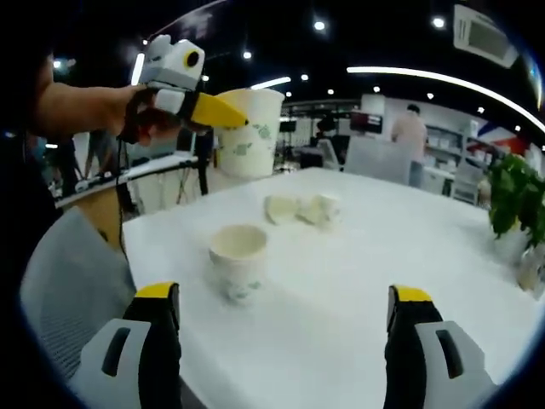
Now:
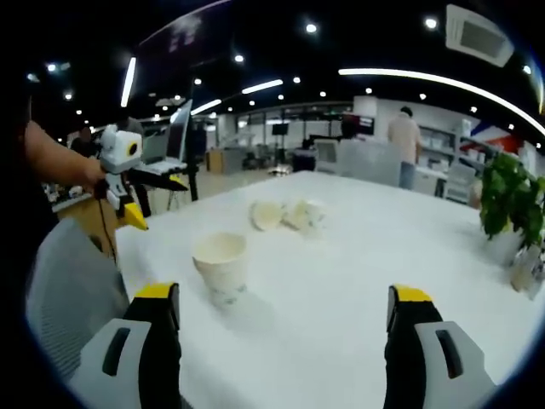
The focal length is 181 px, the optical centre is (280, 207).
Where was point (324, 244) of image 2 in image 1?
[338, 238]
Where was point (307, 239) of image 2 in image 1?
[322, 234]
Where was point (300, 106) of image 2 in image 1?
[308, 104]
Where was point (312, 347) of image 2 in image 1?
[332, 341]
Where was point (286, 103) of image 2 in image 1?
[294, 100]
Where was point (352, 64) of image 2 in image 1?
[360, 62]
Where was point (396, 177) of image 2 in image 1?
[405, 176]
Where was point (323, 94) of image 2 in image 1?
[330, 92]
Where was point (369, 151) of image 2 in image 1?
[378, 149]
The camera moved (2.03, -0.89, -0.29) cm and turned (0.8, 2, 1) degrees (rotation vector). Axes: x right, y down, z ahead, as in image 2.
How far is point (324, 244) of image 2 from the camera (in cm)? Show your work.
Match in image 1: (338, 238)
Lens distortion: small
Corrected for the turn = (338, 238) rotated by (-0.8, -2, -1) degrees = (332, 239)
Parallax in x = 332 - 324 = 8 px, too small to triangulate
Estimated depth ≈ 39.6 cm
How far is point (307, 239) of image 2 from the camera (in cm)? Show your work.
Match in image 1: (322, 234)
Lens distortion: small
Corrected for the turn = (322, 234) rotated by (-0.8, -2, -1) degrees = (316, 236)
Parallax in x = 316 - 307 = 9 px, too small to triangulate
Estimated depth ≈ 41.6 cm
